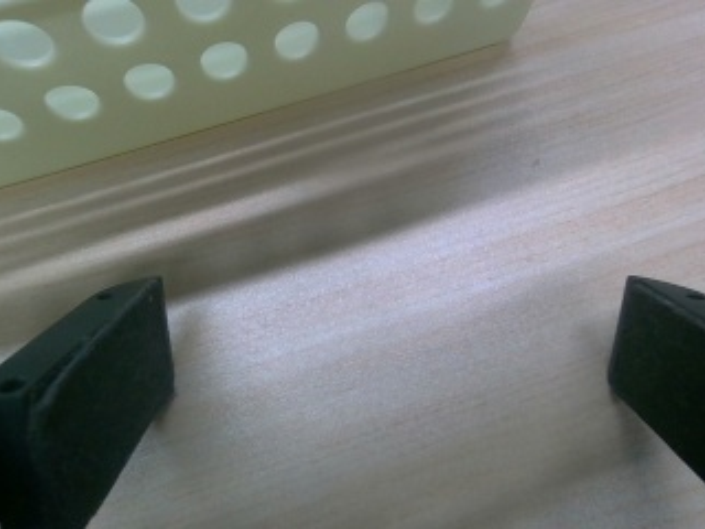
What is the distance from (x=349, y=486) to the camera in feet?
0.305

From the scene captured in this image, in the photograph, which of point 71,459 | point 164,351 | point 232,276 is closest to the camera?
point 71,459

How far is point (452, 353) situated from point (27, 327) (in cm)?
9.1

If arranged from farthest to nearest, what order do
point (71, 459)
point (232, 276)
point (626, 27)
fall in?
point (626, 27) → point (232, 276) → point (71, 459)

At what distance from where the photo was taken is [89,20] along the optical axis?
76 millimetres

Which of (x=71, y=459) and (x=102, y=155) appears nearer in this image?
(x=71, y=459)

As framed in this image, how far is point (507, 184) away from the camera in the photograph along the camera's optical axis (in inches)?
4.48

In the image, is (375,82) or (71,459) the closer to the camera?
(71,459)

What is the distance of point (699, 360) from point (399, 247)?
5.8cm

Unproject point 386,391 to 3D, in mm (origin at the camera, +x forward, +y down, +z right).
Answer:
(99, 26, 7)

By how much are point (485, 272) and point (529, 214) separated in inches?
0.71

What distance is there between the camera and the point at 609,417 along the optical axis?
0.322 feet

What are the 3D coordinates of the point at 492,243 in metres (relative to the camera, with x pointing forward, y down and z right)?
(0.109, -0.005, 0.032)

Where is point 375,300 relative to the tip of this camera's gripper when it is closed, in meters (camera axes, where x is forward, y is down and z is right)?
(-0.009, 0.000, -0.002)

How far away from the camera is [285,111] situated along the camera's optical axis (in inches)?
4.66

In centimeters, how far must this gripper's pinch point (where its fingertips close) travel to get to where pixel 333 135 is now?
4.1

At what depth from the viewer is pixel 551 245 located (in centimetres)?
10.9

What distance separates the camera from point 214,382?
3.87 inches

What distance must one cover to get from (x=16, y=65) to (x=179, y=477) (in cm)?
8.0

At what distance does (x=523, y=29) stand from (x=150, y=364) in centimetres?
12.2

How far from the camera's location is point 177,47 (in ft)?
0.285

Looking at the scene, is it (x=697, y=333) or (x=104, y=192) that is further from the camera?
(x=104, y=192)

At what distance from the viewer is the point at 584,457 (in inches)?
3.76

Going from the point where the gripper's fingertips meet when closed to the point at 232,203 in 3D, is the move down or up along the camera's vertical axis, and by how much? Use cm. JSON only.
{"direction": "up", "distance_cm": 2.2}

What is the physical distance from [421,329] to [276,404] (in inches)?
1.34

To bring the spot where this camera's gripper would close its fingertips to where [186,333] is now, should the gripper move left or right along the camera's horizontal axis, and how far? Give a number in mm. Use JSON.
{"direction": "left", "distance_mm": 43}

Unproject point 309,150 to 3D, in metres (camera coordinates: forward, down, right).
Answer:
(0.115, -0.027, -0.010)
